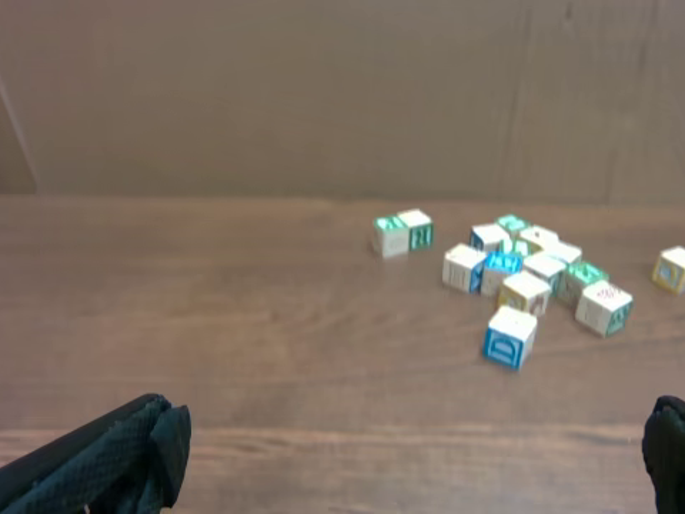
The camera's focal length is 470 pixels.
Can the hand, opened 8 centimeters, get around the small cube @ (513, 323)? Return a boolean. true
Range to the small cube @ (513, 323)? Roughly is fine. 0.35 meters
